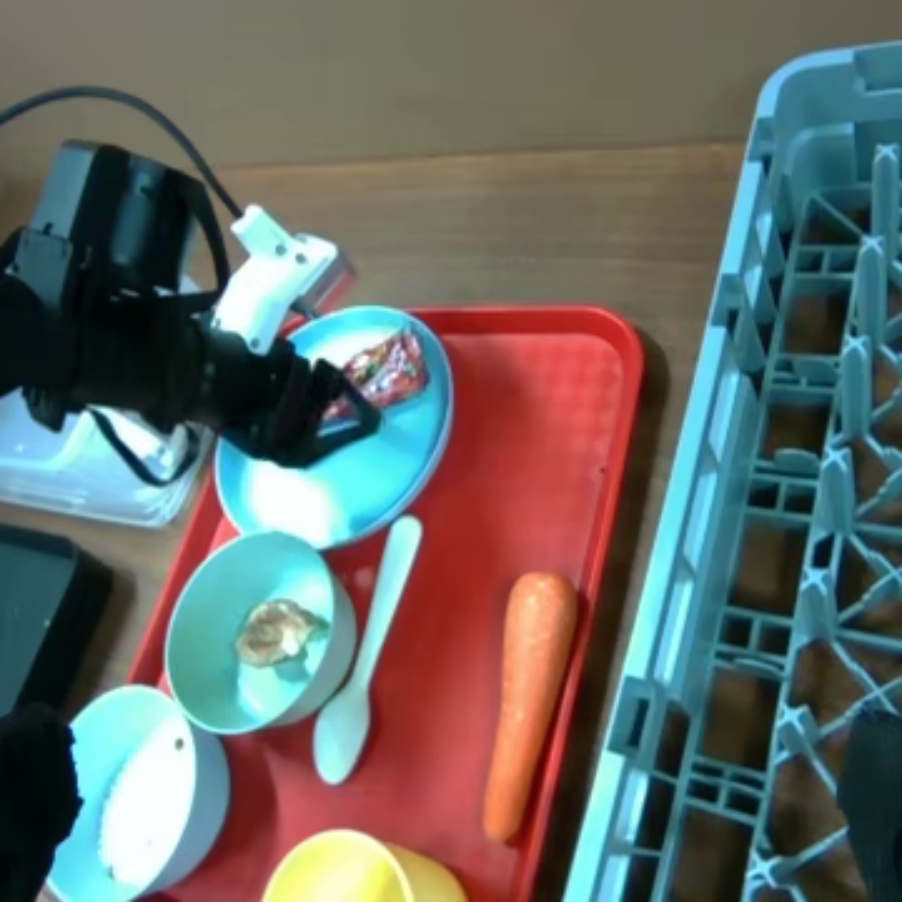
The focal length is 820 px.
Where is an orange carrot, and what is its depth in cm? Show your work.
Location: (544, 610)
Endpoints: (497, 840), (550, 575)
Span in the image = √((550 - 497)² + (840 - 575)²) = 270 px
True span ≈ 12.9 cm
Distance from the camera = focal length × true span / span in the image = 820 × 12.9 / 270 = 39.2 cm
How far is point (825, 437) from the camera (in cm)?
41.2
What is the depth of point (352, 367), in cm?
53.5
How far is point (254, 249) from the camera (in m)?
0.471
